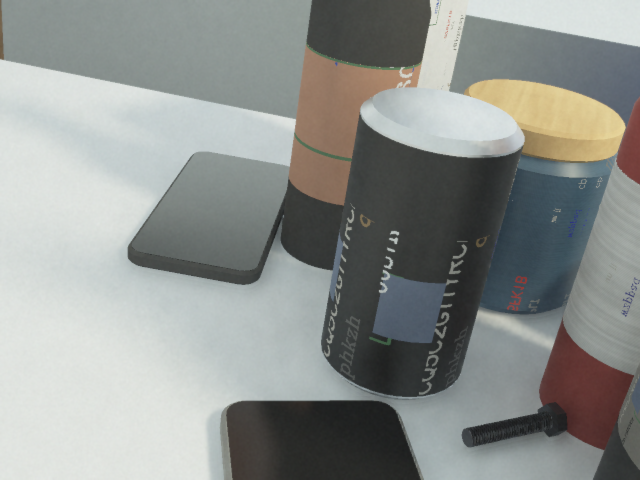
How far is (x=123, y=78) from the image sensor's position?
9.643 ft

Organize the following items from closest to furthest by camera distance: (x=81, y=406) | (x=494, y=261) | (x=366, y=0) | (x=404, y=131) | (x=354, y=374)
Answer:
(x=404, y=131) → (x=81, y=406) → (x=354, y=374) → (x=366, y=0) → (x=494, y=261)

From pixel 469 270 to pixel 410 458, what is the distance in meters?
0.077

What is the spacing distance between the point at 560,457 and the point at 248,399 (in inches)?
5.18

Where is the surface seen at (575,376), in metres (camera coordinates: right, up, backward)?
(0.107, -0.057, -0.344)

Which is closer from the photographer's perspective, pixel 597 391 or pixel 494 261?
pixel 597 391

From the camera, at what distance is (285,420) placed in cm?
32.2

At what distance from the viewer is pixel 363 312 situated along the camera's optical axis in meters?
0.338

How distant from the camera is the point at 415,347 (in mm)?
338

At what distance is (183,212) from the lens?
463mm

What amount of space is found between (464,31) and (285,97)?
1713 millimetres

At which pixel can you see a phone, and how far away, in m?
(215, 219), 0.461 m

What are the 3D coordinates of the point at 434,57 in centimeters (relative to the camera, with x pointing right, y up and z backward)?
(7.0, 11.1, -49.9)

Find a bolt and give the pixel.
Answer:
(519, 426)

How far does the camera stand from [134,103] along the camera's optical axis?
626mm

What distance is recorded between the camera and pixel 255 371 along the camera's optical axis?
0.360m

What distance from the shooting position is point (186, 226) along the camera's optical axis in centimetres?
44.9

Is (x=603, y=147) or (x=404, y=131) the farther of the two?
(x=603, y=147)

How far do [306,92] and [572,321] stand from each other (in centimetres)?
17.2
